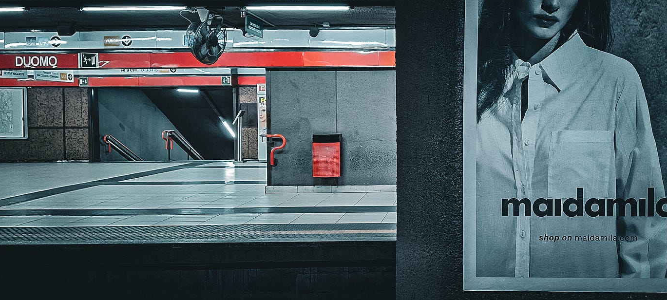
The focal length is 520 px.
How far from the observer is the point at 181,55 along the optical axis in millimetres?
11918

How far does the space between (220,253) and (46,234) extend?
4.58 feet

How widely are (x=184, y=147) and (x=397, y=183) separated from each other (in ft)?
47.1

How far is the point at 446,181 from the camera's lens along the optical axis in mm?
1926

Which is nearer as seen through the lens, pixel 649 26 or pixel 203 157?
pixel 649 26

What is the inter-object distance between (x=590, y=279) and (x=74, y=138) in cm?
1314

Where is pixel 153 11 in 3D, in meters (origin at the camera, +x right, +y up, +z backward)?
(-3.28, 2.53, -9.60)

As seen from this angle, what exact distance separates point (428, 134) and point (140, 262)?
2.29 meters

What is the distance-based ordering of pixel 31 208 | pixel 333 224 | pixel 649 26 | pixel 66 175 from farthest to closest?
pixel 66 175
pixel 31 208
pixel 333 224
pixel 649 26

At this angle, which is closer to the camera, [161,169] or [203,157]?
[161,169]

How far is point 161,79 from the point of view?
12443mm

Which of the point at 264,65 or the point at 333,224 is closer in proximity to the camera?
the point at 333,224

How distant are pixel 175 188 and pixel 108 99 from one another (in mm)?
8369

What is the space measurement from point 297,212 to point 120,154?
10534 millimetres

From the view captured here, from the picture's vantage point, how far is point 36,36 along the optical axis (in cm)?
1184

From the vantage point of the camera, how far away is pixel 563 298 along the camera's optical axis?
1.91 m

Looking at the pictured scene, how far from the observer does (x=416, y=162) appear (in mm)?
1946

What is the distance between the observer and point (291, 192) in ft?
23.1

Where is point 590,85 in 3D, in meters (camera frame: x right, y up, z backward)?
(0.90, 0.23, -1.84)

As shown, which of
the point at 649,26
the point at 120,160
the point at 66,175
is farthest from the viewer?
the point at 120,160

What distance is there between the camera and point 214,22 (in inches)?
330

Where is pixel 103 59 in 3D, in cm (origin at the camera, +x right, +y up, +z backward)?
(-528, 209, -1210)

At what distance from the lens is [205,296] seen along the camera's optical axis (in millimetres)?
3481
